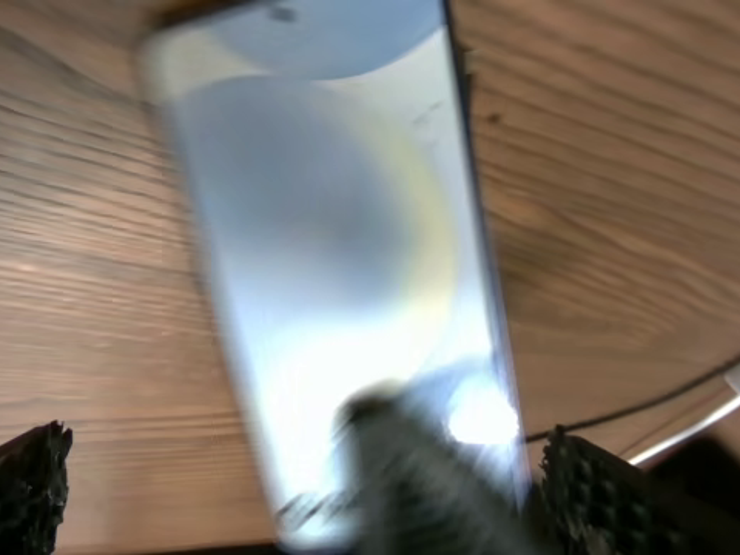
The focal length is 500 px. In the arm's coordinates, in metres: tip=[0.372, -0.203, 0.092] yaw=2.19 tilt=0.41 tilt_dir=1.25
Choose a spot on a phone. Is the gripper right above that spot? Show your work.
Phone: pixel (304, 87)
Going straight down, the gripper lands at: (254, 253)
Error right in the image ~ 0.018 m
Error up in the image ~ 0.037 m
Image right, in the arm's axes = (cos(yaw), sin(yaw)) = (cos(2.19), sin(2.19)) = (-0.580, 0.814)
Image up, in the arm's axes = (-sin(yaw), cos(yaw)) = (-0.814, -0.580)
Move = error right * image right + error up * image up = 0.018 * (-0.580, 0.814) + 0.037 * (-0.814, -0.580) = (-0.041, -0.007) m
New position = tip + move = (0.372, -0.203) + (-0.041, -0.007) = (0.331, -0.210) m
Distance to move = sqrt((-0.041)**2 + (-0.007)**2) = 0.042 m
Lined up (within 0.02 m)? 0.042 >= 0.02, so no
